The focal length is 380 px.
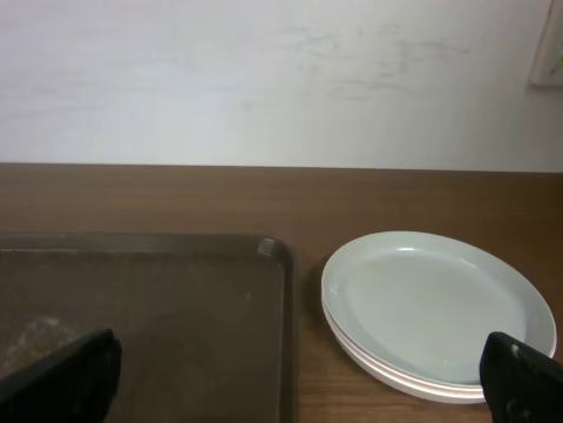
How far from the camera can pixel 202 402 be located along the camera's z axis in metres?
0.264

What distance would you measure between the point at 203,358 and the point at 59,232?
0.275 m

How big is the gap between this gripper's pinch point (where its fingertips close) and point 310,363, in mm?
214

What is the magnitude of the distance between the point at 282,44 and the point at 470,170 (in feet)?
1.195

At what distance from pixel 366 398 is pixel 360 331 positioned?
5.8 cm

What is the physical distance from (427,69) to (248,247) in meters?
0.374

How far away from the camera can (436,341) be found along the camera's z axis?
305 millimetres

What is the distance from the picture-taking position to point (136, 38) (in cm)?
54.6

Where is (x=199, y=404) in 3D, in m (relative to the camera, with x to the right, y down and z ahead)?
(-0.056, 0.132, 0.263)

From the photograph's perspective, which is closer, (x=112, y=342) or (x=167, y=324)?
(x=112, y=342)

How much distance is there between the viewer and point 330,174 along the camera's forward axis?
602 millimetres

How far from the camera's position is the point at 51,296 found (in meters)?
0.359

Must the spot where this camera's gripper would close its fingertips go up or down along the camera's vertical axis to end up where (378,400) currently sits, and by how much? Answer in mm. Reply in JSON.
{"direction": "down", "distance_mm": 98}

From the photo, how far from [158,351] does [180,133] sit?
1.289ft

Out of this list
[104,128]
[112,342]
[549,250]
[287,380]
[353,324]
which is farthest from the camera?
[104,128]

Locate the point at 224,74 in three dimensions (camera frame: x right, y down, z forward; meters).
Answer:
(-0.083, -0.202, 0.564)

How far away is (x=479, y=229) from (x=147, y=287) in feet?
1.265

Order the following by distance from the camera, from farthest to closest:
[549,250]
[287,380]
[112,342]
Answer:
[549,250], [287,380], [112,342]

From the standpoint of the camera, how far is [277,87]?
0.570 metres

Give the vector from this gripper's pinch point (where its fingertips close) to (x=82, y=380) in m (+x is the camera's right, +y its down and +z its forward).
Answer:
(-0.046, 0.001, -0.013)

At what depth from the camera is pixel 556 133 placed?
0.580 meters

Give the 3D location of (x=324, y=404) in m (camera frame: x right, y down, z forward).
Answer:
(0.030, 0.134, 0.262)

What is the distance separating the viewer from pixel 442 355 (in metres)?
0.292

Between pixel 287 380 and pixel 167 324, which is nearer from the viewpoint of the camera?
pixel 287 380

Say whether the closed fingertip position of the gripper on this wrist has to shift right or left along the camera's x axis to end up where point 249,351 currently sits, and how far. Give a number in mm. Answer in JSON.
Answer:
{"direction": "left", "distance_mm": 29}

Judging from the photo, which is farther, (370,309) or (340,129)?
(340,129)

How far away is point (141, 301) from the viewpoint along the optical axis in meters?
0.352
